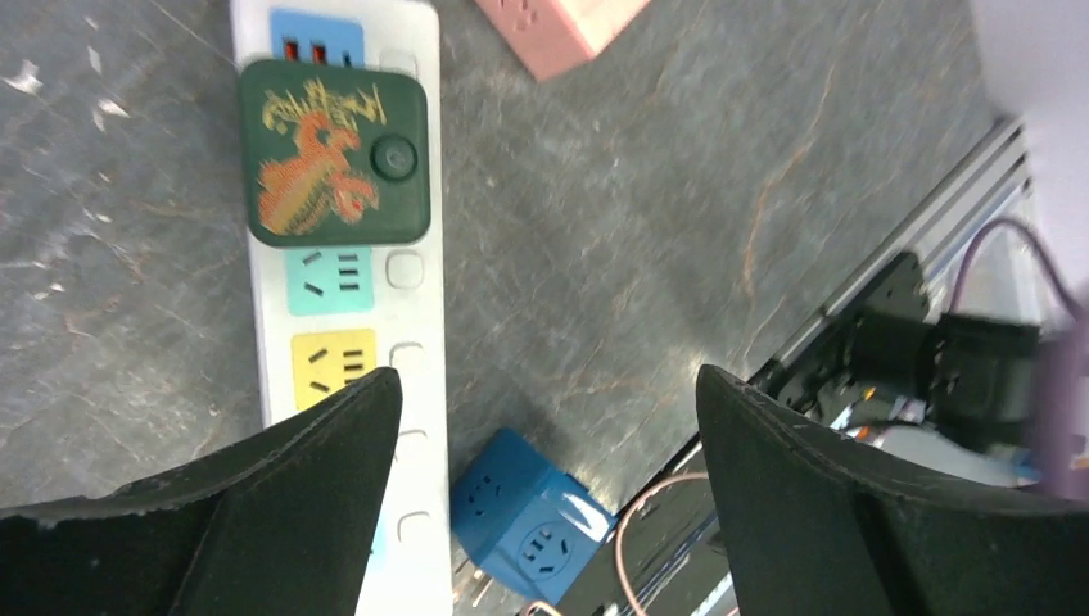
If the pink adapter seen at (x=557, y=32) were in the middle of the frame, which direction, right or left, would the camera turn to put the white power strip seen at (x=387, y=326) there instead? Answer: Left.
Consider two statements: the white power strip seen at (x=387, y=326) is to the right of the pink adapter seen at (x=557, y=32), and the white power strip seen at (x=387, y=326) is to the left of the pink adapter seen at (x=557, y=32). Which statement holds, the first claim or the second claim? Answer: The second claim.
